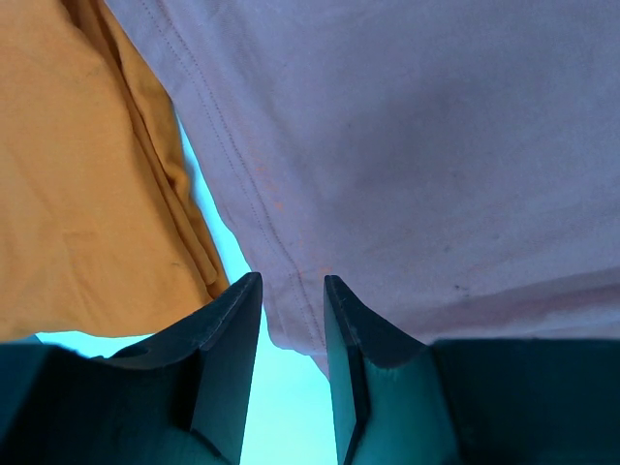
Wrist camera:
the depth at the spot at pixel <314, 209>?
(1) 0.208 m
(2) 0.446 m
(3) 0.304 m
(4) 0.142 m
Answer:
(1) 0.208 m
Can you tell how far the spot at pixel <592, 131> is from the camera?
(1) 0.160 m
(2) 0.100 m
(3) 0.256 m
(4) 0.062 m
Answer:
(1) 0.160 m
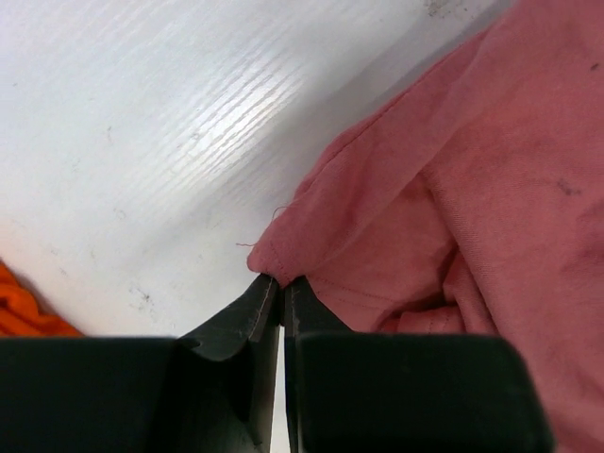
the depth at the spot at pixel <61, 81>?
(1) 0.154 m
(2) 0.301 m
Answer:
(1) 0.154 m
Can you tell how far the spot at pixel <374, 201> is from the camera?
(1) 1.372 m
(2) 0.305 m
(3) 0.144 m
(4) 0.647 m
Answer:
(3) 0.144 m
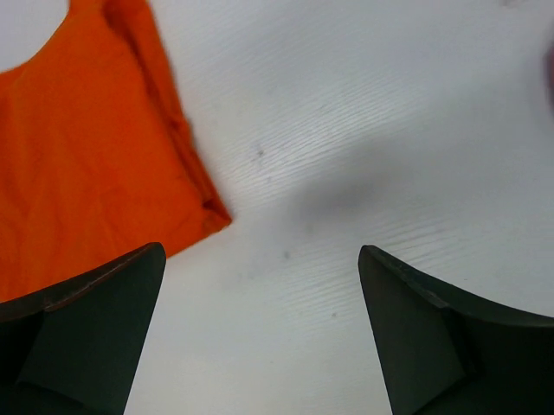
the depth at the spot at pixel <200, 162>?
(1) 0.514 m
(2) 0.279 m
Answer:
(2) 0.279 m
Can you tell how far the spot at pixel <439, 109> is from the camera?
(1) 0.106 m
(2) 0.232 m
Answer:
(2) 0.232 m
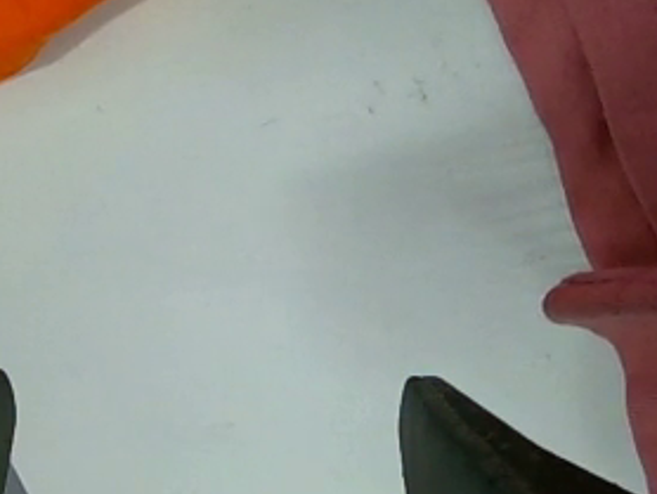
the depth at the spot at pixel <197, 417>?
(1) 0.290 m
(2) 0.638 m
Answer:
(1) 0.290 m
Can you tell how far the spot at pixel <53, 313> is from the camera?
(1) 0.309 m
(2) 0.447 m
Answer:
(1) 0.309 m
